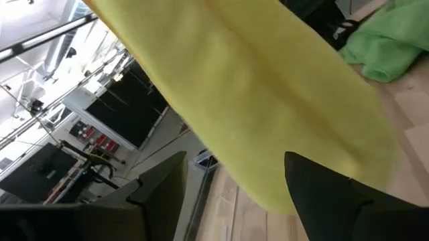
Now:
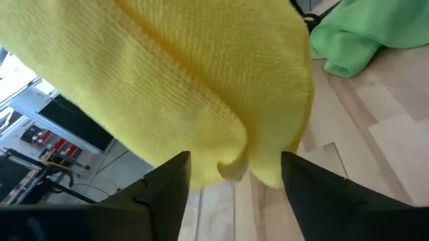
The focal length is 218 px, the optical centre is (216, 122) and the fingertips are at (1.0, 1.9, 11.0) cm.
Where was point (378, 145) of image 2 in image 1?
[413, 149]
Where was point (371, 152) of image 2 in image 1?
[405, 155]
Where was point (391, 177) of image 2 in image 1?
[425, 179]
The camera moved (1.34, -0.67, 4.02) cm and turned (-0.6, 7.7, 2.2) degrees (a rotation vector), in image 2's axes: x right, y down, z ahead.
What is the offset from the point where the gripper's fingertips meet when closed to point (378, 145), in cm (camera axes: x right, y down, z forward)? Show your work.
In image 1: (413, 149)
Lens distortion: small
Without the rotation = (413, 149) rotated by (0.6, -7.7, -2.2) degrees = (366, 138)
Parallax in x = 366 - 378 = -12 px
Pixels from centre = 366 - 216 = 150 px
Depth = (focal length * move right - pixels from centre * move ahead) / parallax = (218 * 1.34 - 150 * 4.02) / (-12) = (292.12 - 603) / (-12) = -310.88 / (-12) = 25.9 cm
Right of the camera: about 19.5 cm
Down from the camera: about 2.8 cm
Offset = (right, down, depth) - fingertips = (19.5, 2.8, 25.9) - (1.0, 1.9, 11.0) = (18.5, 0.9, 14.9) cm
Between the fingers? no
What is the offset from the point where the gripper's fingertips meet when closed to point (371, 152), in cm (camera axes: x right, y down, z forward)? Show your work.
In image 1: (405, 155)
Lens distortion: small
Without the rotation = (405, 155) rotated by (0.6, -7.7, -2.2) degrees = (360, 144)
Parallax in x = 360 - 371 = -11 px
Pixels from centre = 360 - 216 = 144 px
Depth = (focal length * move right - pixels from centre * move ahead) / parallax = (218 * 1.34 - 144 * 4.02) / (-11) = (292.12 - 578.88) / (-11) = -286.76 / (-11) = 26.1 cm
Right of the camera: about 18.9 cm
Down from the camera: about 3.6 cm
Offset = (right, down, depth) - fingertips = (18.9, 3.6, 26.1) - (1.0, 1.9, 11.0) = (17.9, 1.7, 15.1) cm
Between the fingers? no
